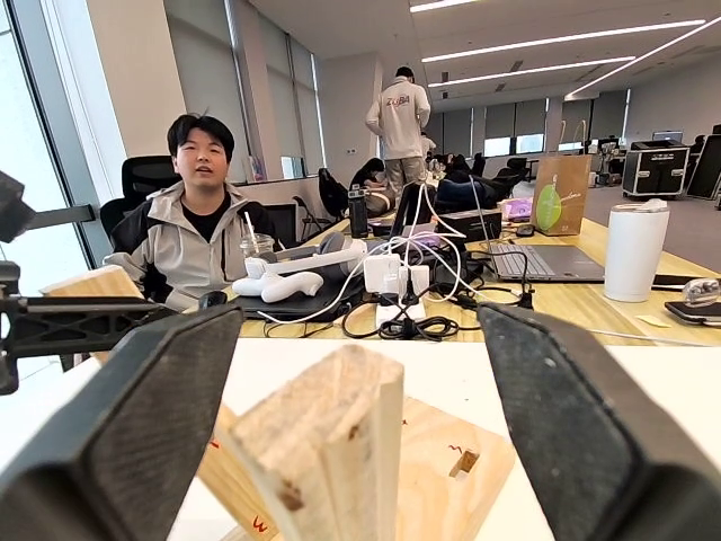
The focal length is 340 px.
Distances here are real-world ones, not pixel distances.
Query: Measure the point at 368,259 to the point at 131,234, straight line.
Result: 83.7 cm
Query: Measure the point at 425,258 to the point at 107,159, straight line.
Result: 146.5 cm
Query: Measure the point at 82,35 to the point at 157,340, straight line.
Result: 186.3 cm
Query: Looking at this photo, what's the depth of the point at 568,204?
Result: 117.8 cm
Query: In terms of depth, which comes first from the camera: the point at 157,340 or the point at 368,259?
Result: The point at 157,340
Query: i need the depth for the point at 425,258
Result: 72.8 cm
